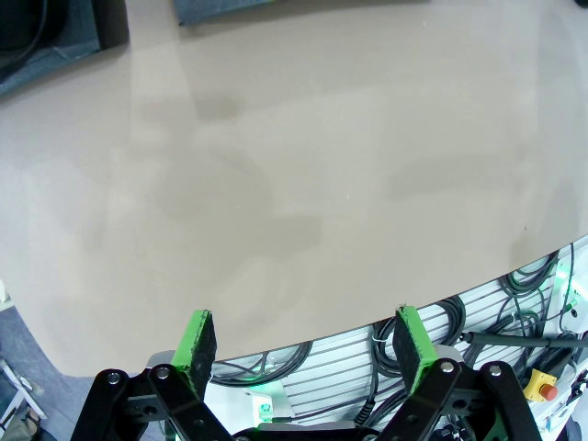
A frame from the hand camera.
[request] The spot at (x=118, y=36) and the spot at (x=533, y=189): which of them is farther from the lens?
[reply] The spot at (x=533, y=189)
[request] What's the distance to the spot at (x=218, y=90) from the camera position?
[reply] 240 mm
[request] Which one is less deep in the scene, the spot at (x=393, y=324) or the spot at (x=10, y=166)?
[reply] The spot at (x=10, y=166)
